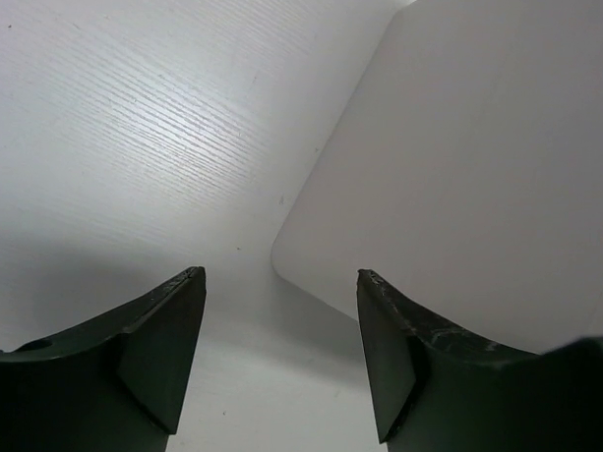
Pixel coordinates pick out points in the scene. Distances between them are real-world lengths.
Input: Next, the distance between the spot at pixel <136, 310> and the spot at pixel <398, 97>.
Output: Roughly 22.1 cm in a straight line.
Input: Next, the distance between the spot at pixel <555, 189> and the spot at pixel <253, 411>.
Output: Roughly 28.3 cm in a straight line.
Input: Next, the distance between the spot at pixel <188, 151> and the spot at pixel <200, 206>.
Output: Roughly 4.1 cm in a straight line.
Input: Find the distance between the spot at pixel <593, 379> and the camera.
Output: Approximately 3.6 cm.
